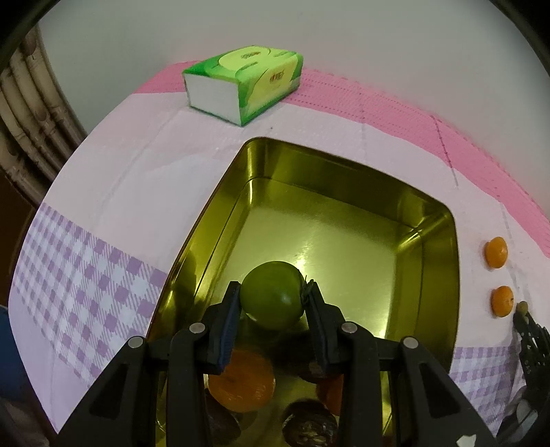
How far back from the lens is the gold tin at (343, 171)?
0.145 m
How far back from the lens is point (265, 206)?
0.171 m
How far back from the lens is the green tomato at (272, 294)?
0.104 m
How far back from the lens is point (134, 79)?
0.373 m
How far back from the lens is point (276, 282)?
0.106 m
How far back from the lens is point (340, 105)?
0.252 m
